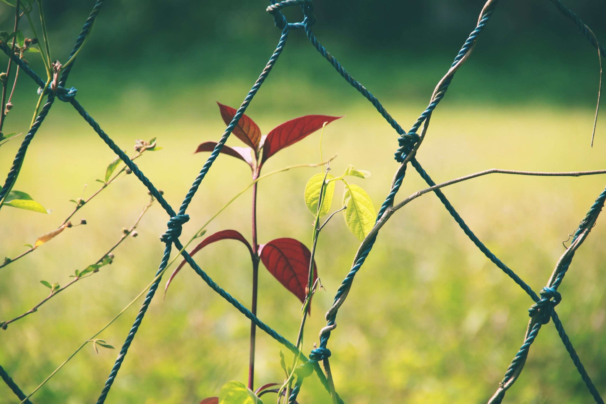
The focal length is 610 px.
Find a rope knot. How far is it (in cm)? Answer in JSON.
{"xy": [61, 92], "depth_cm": 33.2}
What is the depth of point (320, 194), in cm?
33.0
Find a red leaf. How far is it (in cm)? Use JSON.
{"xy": [209, 241], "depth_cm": 34.3}
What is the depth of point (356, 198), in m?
0.33
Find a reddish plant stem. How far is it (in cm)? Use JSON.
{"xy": [254, 285], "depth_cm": 36.5}
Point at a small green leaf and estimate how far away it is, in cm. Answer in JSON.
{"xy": [358, 210], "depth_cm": 33.3}
